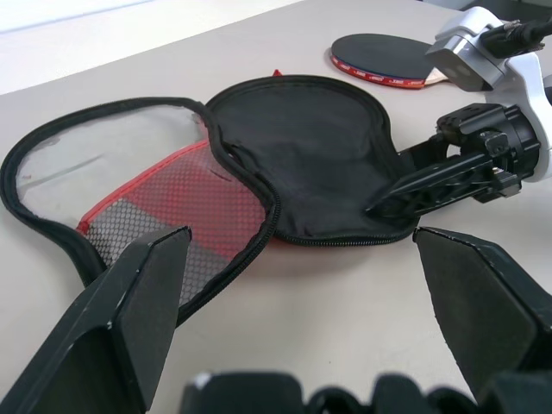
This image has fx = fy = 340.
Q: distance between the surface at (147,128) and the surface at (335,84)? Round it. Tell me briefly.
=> Looks like 8 inches.
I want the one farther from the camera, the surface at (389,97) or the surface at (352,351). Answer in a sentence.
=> The surface at (389,97) is the more distant one.
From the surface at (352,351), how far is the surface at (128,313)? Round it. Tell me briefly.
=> About 6 inches, straight-line.
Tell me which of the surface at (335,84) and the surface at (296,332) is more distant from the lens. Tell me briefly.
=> Farther: the surface at (335,84)
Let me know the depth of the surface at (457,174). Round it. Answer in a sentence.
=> It's roughly 8 inches from the lens.
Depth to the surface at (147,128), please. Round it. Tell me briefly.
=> 13 inches or so.
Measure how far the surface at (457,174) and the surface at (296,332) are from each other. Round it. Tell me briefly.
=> Close to 5 inches.
